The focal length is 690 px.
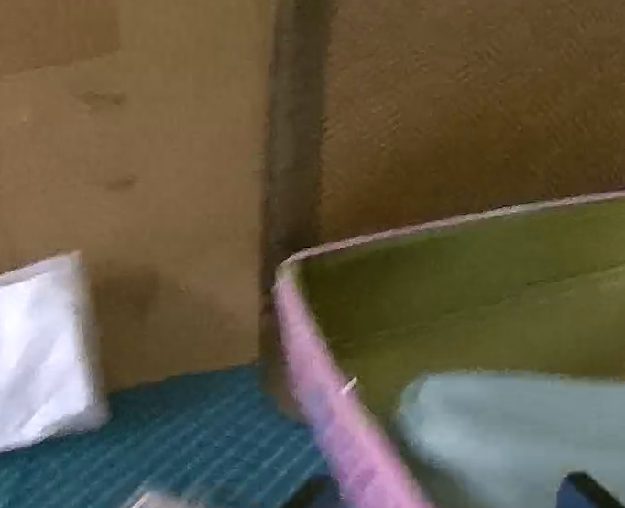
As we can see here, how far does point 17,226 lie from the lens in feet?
1.287

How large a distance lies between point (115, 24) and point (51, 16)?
38mm

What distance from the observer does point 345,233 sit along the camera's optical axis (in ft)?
1.391

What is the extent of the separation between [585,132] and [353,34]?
168mm

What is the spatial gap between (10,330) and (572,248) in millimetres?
337

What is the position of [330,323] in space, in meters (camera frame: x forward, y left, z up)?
(0.380, -0.010, -0.038)

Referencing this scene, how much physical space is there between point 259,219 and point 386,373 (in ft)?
0.410

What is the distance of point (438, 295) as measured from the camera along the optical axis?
0.398 meters

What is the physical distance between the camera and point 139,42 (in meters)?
0.368

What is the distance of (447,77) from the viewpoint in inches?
15.59

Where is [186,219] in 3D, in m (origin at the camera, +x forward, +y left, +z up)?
(0.416, 0.078, 0.022)

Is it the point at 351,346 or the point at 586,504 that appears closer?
the point at 586,504

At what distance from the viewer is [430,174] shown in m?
0.417

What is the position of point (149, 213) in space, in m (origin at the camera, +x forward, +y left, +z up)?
(0.410, 0.100, 0.026)

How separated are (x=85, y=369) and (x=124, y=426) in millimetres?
48

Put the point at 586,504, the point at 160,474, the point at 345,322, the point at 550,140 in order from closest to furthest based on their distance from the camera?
the point at 586,504 < the point at 160,474 < the point at 345,322 < the point at 550,140

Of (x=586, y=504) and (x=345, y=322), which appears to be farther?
(x=345, y=322)

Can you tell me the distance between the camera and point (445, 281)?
39.6 cm

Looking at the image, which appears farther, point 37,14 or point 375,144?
point 375,144

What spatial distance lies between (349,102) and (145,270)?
0.530 feet

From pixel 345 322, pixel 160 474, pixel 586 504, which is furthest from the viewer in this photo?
pixel 345 322

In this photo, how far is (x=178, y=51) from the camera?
0.376m

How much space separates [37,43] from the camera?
354 mm
